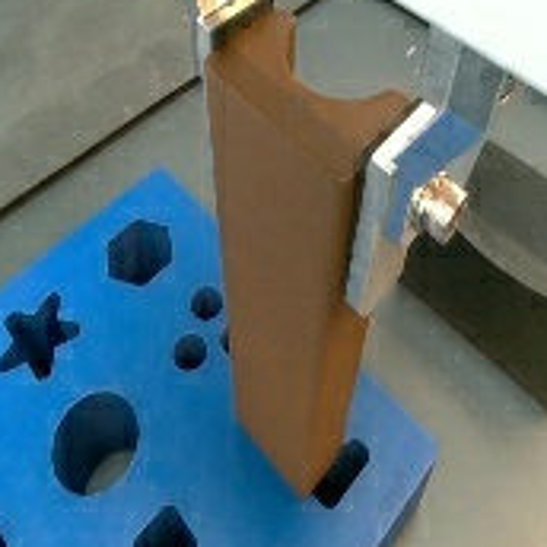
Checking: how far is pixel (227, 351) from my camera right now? 10.9 inches.
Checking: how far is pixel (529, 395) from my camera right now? 11.9 inches.
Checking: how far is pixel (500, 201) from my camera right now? 14.3 inches.
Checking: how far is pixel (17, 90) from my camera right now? 15.5 inches.
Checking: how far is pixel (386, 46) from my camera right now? 19.9 inches.
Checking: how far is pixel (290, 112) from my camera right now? 4.8 inches.
